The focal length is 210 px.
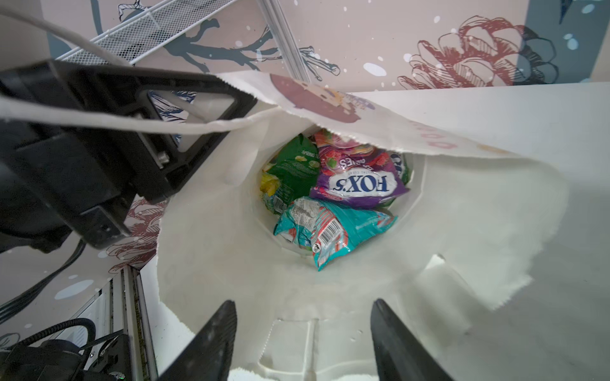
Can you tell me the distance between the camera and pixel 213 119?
0.142 metres

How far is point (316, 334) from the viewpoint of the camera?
171mm

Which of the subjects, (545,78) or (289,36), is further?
(289,36)

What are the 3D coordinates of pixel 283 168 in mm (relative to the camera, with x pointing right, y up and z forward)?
(-29, 28, 317)

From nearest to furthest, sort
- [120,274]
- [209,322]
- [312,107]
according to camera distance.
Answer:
1. [209,322]
2. [312,107]
3. [120,274]

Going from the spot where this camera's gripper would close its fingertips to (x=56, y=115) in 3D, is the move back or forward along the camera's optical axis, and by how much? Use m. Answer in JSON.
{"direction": "back", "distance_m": 0.019}

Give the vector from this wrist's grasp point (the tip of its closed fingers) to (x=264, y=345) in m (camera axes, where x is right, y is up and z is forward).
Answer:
(-0.031, -0.066, 0.075)

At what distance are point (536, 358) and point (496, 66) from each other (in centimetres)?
43.8

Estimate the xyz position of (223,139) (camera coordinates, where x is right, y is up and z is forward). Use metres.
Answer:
(-0.058, 0.033, 0.155)

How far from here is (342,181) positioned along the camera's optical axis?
0.927 ft

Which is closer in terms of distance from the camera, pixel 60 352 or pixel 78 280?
pixel 60 352

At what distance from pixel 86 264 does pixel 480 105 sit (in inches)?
35.94

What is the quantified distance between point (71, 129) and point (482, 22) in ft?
1.817

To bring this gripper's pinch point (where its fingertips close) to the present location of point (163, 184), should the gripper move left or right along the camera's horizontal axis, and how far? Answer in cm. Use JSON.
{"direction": "left", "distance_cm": 7.9}

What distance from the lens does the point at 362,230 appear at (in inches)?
10.27

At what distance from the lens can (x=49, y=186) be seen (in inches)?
3.23

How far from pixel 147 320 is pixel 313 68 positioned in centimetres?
74.9

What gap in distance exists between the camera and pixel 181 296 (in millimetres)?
161

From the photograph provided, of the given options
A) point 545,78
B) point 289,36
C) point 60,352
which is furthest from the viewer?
point 289,36

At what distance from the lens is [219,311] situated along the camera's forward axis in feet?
0.274

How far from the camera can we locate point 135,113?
4.19 inches

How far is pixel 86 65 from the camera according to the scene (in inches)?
3.63

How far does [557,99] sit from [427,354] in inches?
18.57

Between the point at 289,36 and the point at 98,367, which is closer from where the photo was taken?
the point at 98,367

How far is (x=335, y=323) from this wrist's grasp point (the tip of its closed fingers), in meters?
0.099

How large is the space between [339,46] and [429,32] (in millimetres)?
231

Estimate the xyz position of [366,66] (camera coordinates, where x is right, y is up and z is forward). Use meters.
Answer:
(0.169, 0.304, 0.572)
